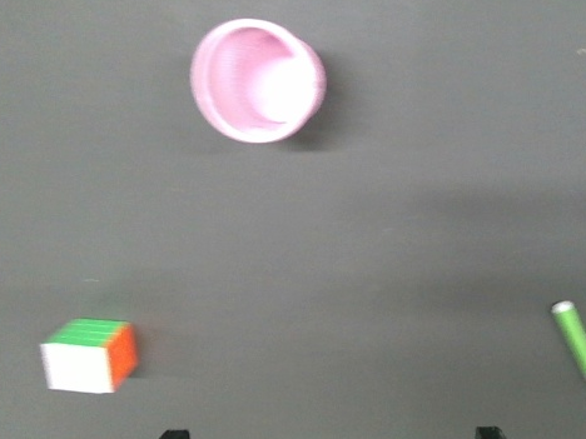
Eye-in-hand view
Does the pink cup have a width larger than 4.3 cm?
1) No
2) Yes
2

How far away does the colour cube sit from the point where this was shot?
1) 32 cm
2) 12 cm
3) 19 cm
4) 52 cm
4

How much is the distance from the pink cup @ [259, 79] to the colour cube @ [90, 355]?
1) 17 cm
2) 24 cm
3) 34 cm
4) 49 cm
3

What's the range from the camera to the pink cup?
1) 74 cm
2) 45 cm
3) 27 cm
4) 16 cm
2

